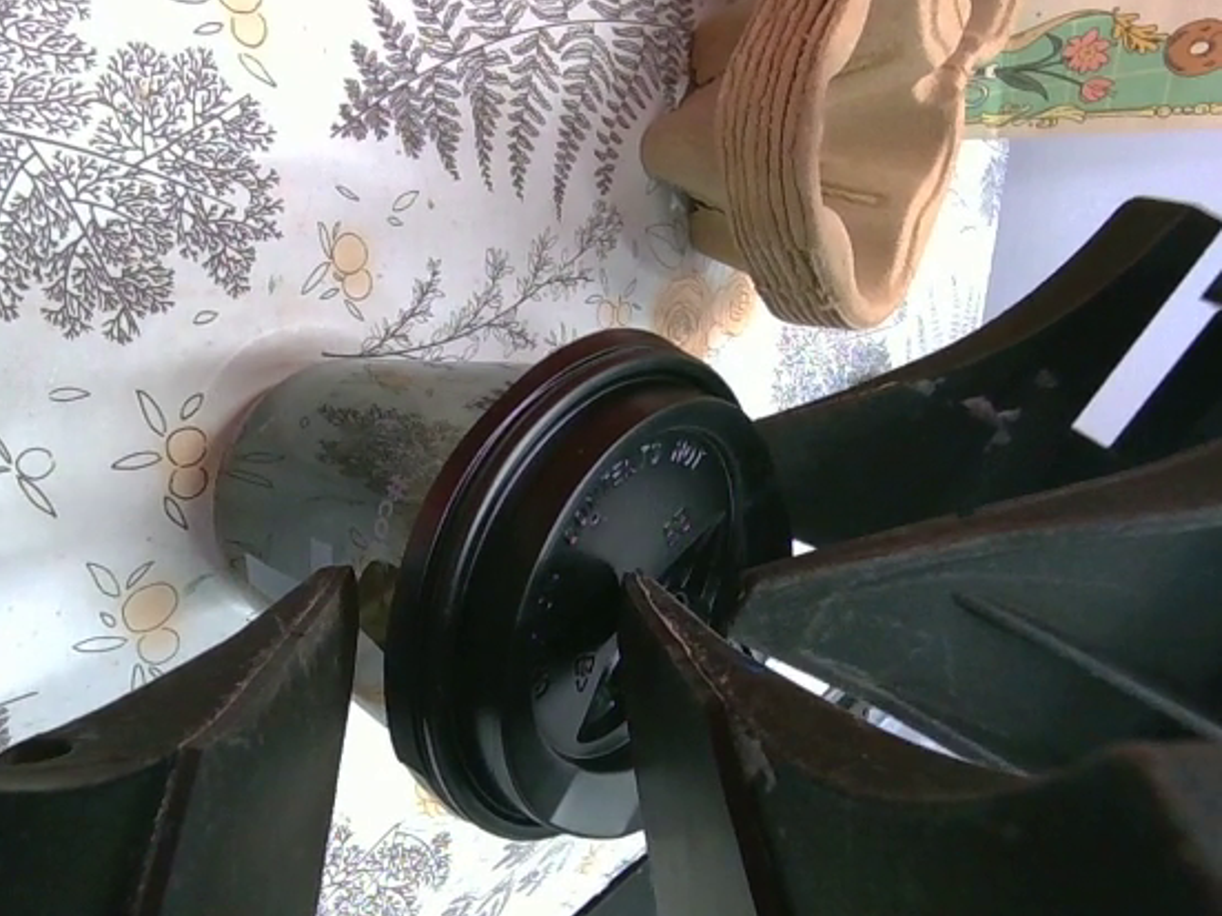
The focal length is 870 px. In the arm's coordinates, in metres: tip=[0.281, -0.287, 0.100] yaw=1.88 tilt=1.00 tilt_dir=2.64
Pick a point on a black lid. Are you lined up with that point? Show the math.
Black lid: at (617, 462)
Where the gripper would land if lowered straight down: (487, 592)
Offset right in the image ≈ 0.002 m
Offset up in the image ≈ 0.026 m
Image right, in the arm's axes = (cos(yaw), sin(yaw)) = (cos(1.88), sin(1.88)) = (-0.304, 0.953)
Image up, in the arm's axes = (-sin(yaw), cos(yaw)) = (-0.953, -0.304)
Move = offset right × image right + offset up × image up = 0.002 × (-0.304, 0.953) + 0.026 × (-0.953, -0.304) = (-0.025, -0.006) m
Target = tip + move = (0.281, -0.287) + (-0.025, -0.006) = (0.256, -0.293) m
Distance to move = √((-0.025)² + (-0.006)²) = 0.026 m
Lined up (within 0.02 m)? 0.026 ≥ 0.02, so no
